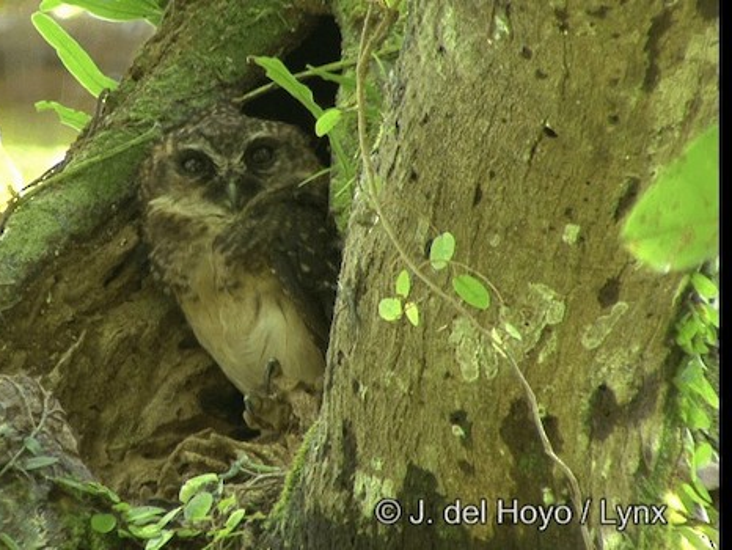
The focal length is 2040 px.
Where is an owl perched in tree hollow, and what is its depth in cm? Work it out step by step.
Location: (247, 253)
Opposite edges: (212, 109), (285, 426)
Size in the image = sqrt((285 - 212)**2 + (426 - 109)**2) = 325 px
Real size ~ 23.0 cm
Distance from the camera = focal length * real size / size in the image = 2040 * 23.0 / 325 = 144.4 cm
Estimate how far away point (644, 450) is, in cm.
104.0
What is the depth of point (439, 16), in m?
0.968
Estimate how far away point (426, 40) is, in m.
0.976
